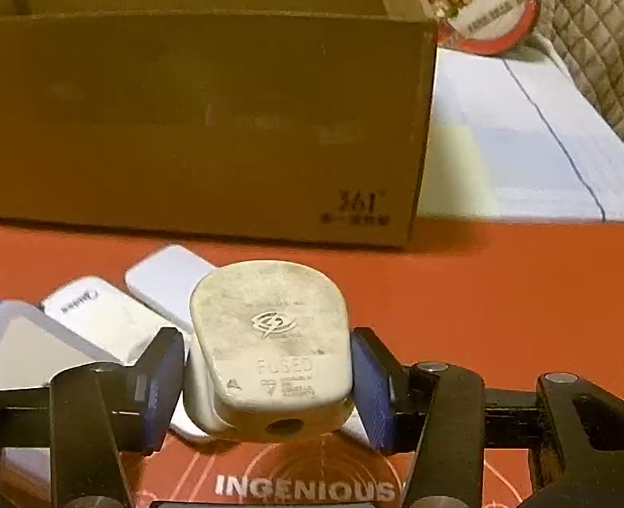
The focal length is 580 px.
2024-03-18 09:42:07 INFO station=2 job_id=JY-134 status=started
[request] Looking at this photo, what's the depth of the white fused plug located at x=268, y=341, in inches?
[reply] approximately 5.3 inches
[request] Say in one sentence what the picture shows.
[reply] A two-fingered gripper is holding an off-white plug over a red-orange surface, with a brown cardboard box behind it.
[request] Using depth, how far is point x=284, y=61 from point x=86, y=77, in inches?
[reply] approximately 3.9 inches
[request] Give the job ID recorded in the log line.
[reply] The job ID is JY-134.
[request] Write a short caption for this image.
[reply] Gripper holding an off-white plug
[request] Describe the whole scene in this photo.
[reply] A black gripper with blue pads holds a worn, off-white plug marked FUSED above a red-orange surface. Several white and pale items lie behind the plug, and a brown cardboard box marked 361° stands beyond them. At the upper right are a pale cloth with a dark line, part of a round red-edged object and some quilted beige fabric.
